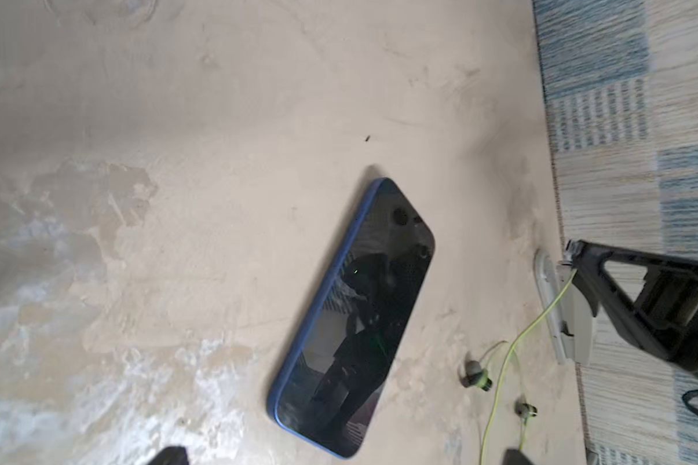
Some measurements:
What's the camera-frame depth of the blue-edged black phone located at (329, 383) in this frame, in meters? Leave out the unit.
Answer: 0.204
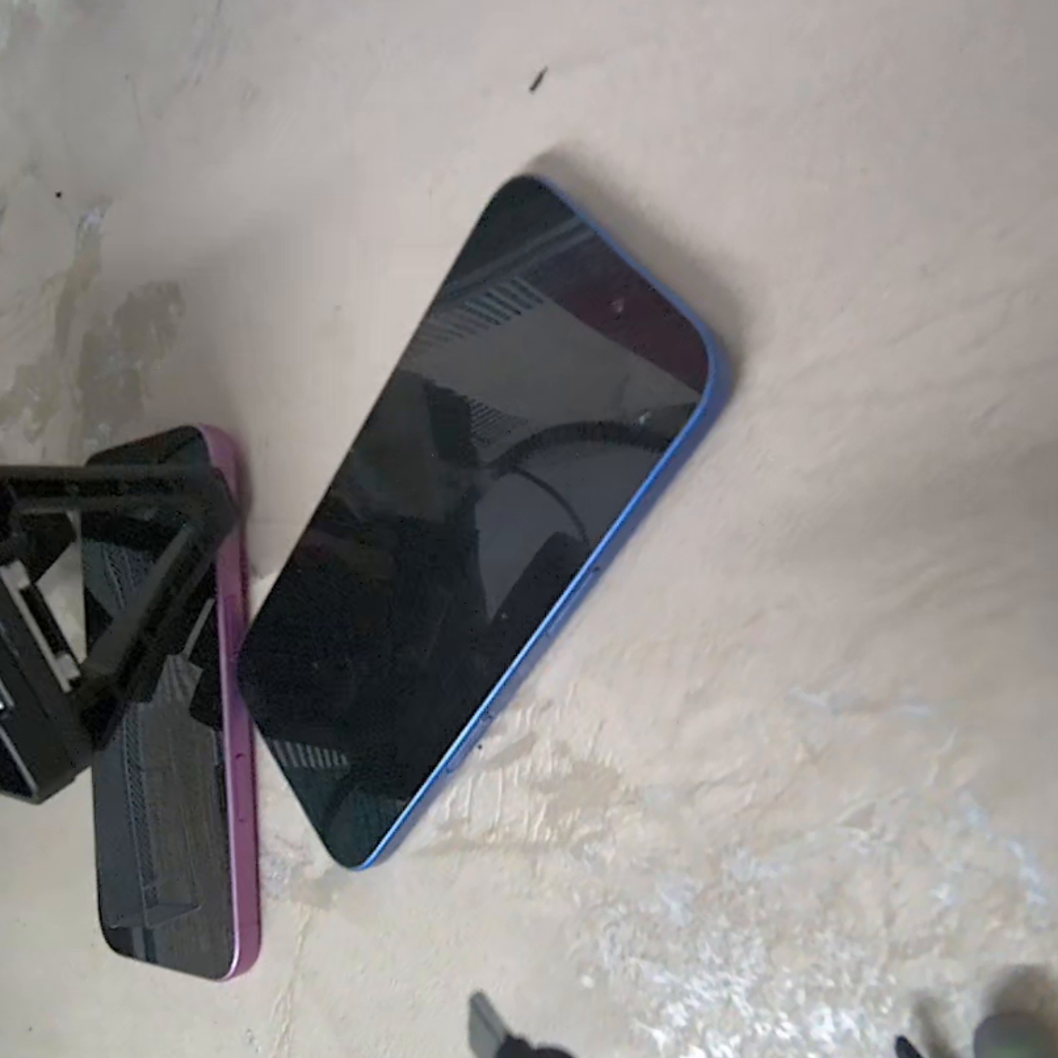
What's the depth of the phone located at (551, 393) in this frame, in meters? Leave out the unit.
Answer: 0.191
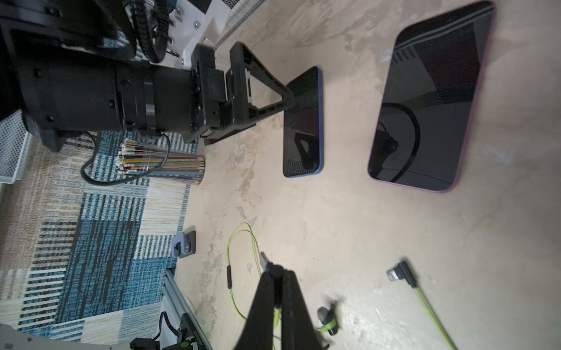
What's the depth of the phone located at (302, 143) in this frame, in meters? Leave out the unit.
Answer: 0.288
